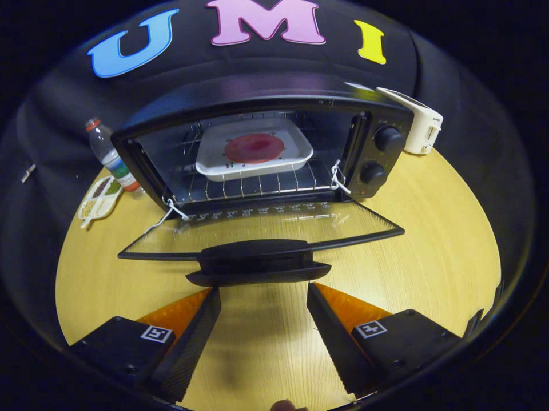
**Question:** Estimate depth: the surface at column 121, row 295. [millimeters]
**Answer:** 168

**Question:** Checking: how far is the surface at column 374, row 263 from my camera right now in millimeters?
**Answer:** 215

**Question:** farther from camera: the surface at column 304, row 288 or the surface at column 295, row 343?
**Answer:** surface at column 304, row 288

